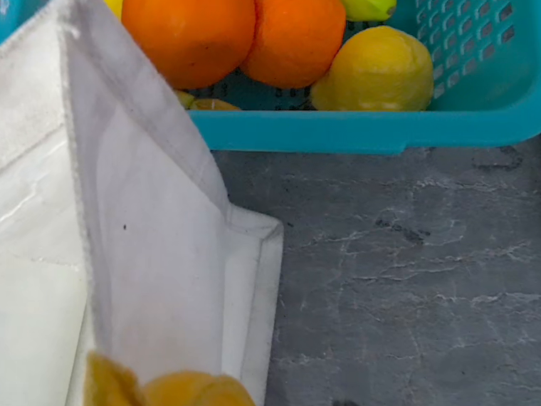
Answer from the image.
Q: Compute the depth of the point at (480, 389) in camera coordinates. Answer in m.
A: 0.292 meters
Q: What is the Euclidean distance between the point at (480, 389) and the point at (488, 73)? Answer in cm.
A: 15.2 centimeters
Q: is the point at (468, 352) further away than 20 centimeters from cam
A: Yes
